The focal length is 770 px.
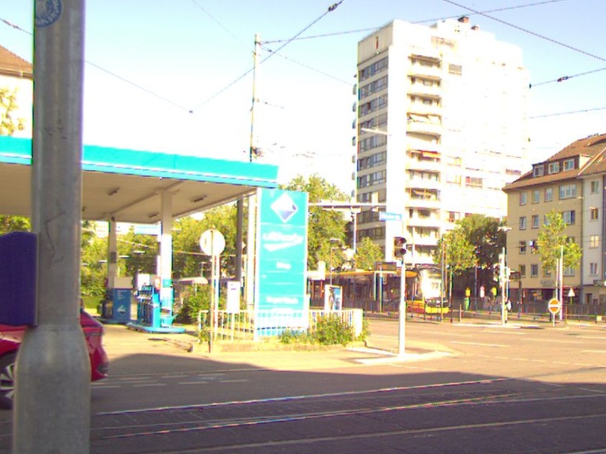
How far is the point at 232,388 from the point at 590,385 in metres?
5.24

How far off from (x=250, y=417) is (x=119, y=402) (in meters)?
2.03

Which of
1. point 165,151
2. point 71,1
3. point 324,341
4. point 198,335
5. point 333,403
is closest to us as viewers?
point 71,1

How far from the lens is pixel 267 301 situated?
19857 millimetres

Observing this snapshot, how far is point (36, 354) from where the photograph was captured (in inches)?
375

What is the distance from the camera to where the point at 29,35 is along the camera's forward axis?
65.7 inches

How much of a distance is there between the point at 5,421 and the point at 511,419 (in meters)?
5.20

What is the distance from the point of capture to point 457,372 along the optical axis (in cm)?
1272

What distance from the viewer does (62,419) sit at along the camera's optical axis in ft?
26.9

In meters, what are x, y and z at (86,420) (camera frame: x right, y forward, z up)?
(-2.19, 7.97, -1.91)

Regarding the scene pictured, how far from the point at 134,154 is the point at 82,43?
21.7 m

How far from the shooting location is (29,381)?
31.1 feet

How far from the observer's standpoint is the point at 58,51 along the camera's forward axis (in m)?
1.84

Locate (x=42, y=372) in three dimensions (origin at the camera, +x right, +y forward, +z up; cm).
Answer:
(-311, 952, -171)

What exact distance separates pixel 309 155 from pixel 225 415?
25.8 meters

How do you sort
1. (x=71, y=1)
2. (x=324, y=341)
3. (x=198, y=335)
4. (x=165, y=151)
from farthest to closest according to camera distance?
(x=165, y=151) > (x=324, y=341) > (x=198, y=335) > (x=71, y=1)

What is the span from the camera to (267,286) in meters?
19.9

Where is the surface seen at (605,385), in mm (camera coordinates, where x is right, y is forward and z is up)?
(4511, 10888, -2273)

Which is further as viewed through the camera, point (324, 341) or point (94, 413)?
point (324, 341)

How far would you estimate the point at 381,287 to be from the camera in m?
55.7

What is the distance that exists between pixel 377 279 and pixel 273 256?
1223 inches

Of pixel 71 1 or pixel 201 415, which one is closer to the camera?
pixel 71 1

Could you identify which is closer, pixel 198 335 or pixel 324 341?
pixel 198 335
